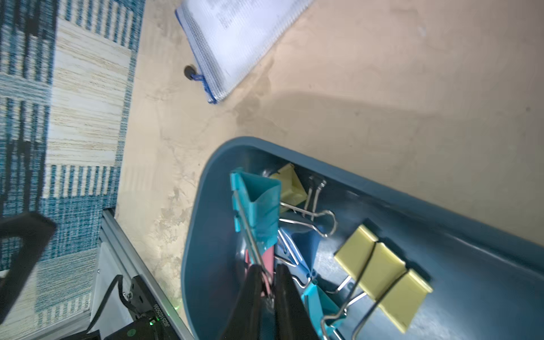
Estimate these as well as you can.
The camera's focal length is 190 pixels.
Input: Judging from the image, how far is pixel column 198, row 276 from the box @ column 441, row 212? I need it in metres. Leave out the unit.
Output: 0.180
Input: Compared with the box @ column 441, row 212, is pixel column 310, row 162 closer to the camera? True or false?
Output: false
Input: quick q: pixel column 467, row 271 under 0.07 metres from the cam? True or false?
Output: false
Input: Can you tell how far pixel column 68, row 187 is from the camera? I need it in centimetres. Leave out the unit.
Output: 41.4
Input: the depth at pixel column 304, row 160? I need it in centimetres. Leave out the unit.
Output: 10.2
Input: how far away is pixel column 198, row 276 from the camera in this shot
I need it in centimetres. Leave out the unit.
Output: 17.2
